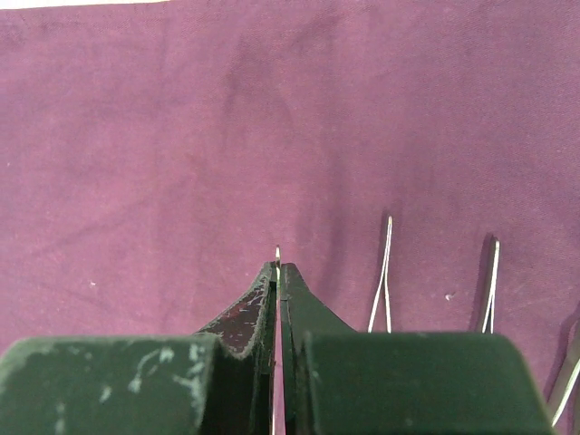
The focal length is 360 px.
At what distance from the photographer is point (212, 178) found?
19.3cm

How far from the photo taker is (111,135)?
0.681 ft

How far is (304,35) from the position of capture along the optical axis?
17.1 centimetres

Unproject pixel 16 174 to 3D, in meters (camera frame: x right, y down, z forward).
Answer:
(-0.180, -0.030, 0.231)

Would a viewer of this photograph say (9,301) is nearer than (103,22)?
No

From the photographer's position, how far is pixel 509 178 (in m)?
0.154

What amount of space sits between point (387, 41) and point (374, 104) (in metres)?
0.029

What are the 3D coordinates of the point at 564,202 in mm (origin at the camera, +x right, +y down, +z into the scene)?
(117, -8, 150)

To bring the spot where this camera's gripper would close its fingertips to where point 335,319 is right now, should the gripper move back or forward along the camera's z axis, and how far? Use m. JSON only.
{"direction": "back", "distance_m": 0.062}

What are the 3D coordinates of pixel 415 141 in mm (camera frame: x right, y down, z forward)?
(58, -36, 163)

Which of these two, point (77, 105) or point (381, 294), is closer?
point (381, 294)

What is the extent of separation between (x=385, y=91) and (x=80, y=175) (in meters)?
0.185

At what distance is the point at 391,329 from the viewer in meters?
0.177

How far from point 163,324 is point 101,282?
0.050 m

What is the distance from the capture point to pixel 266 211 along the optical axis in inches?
7.37

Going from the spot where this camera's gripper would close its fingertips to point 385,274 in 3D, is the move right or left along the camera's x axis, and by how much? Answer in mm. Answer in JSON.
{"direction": "right", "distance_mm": 50}

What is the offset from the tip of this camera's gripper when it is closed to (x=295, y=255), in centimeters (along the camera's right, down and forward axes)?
(0.7, -0.2, 3.7)

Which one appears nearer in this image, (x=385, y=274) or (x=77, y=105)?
(x=385, y=274)

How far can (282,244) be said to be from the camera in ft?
0.614

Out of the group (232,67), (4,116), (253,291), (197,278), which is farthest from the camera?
(4,116)

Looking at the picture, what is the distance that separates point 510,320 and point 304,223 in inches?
4.16

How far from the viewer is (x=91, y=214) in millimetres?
219

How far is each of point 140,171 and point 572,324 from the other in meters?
0.230

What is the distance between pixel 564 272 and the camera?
0.501ft

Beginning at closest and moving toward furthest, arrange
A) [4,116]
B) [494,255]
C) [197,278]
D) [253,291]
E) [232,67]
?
1. [253,291]
2. [494,255]
3. [232,67]
4. [197,278]
5. [4,116]

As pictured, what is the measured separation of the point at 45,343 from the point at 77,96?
0.223 m

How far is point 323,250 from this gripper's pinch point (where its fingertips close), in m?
0.039
